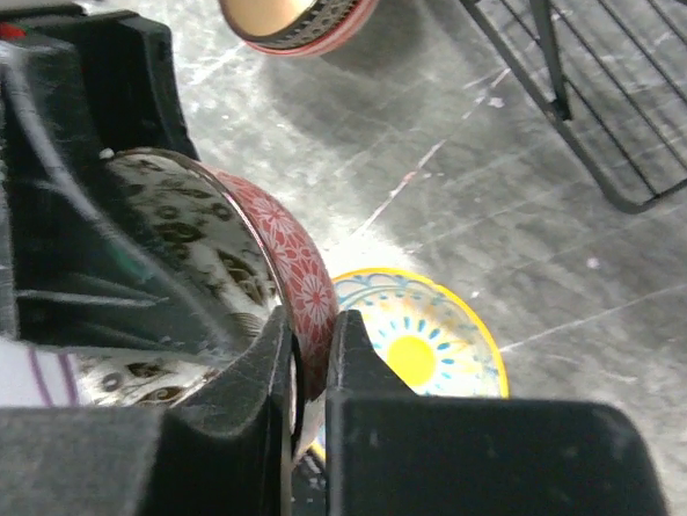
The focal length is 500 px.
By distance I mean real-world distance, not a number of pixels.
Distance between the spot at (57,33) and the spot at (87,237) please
That's roughly 0.062 metres.
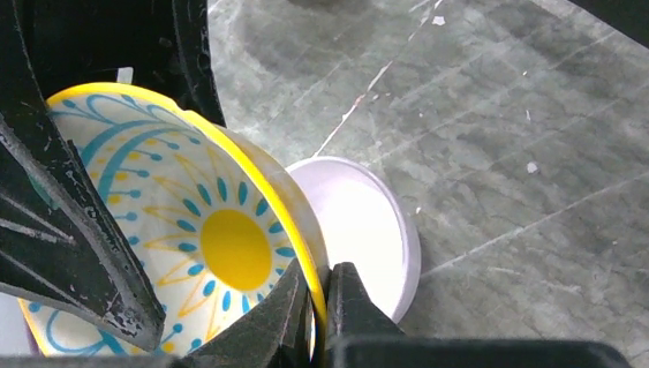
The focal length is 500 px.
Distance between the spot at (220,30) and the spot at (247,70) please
That's roughly 0.054 metres.
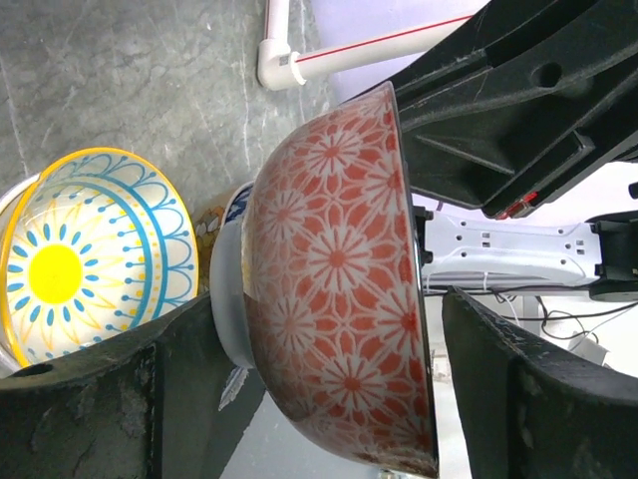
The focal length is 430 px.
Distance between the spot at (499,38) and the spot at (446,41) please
That's roughly 0.018 metres.
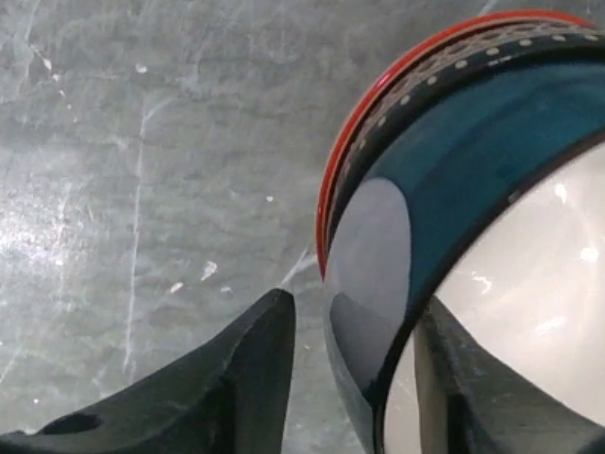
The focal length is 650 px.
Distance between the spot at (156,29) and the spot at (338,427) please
That's roughly 0.170 metres.
